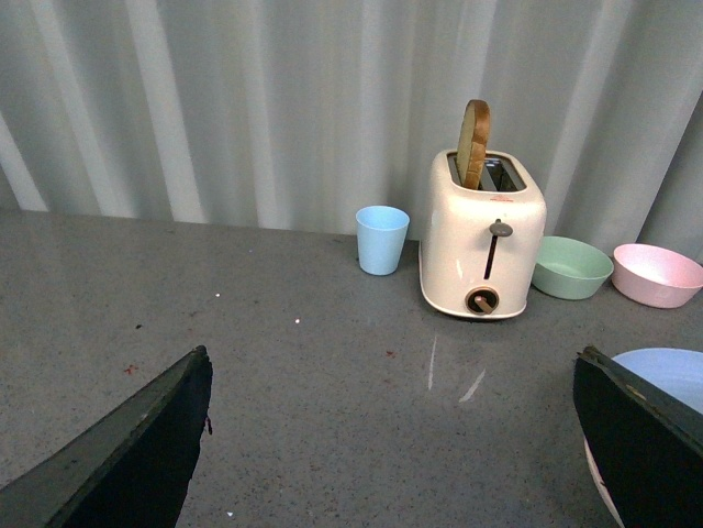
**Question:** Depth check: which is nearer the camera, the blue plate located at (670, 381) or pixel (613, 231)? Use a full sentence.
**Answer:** Of the blue plate located at (670, 381) and pixel (613, 231), the camera is closer to the blue plate located at (670, 381).

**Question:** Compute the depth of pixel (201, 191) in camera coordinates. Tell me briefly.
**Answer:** Pixel (201, 191) appears at a camera distance of 75.3 cm.

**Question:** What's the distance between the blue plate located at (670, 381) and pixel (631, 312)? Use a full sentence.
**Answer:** The segment joining the blue plate located at (670, 381) and pixel (631, 312) has a length of 19.9 cm.

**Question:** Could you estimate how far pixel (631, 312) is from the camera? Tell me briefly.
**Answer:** Measured from the camera, pixel (631, 312) is 59.4 cm away.

